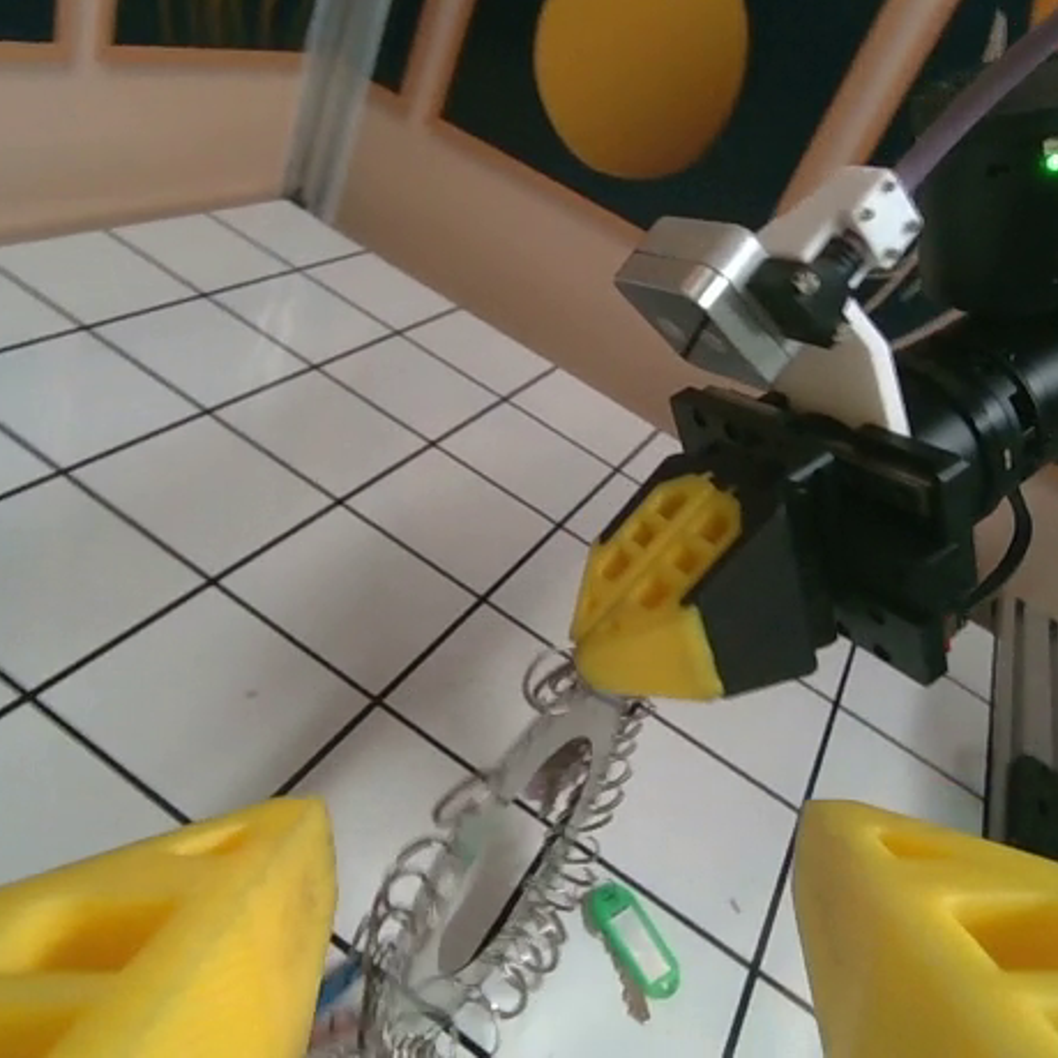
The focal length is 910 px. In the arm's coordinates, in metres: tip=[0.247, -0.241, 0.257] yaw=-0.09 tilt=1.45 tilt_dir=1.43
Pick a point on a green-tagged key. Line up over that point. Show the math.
Green-tagged key: at (614, 909)
Going straight down, the gripper lands: below the picture
Gap right in the picture ≈ 0.117 m
Gap up in the picture ≈ 0.160 m
Picture right, in the arm's axes = (cos(yaw), sin(yaw)) = (cos(-0.09), sin(-0.09)) = (0.996, -0.090)
Picture up, in the arm's axes = (-sin(yaw), cos(yaw)) = (0.090, 0.996)
Move = gap right * picture right + gap up * picture up = 0.117 * (0.996, -0.090) + 0.160 * (0.090, 0.996) = (0.131, 0.149) m
Goal = tip + move = (0.247, -0.241) + (0.131, 0.149) = (0.378, -0.092) m
Length of the move = sqrt(0.131^2 + 0.149^2) = 0.198 m
Lined up before moving (within 0.02 m)? 0.198 >= 0.02, so no
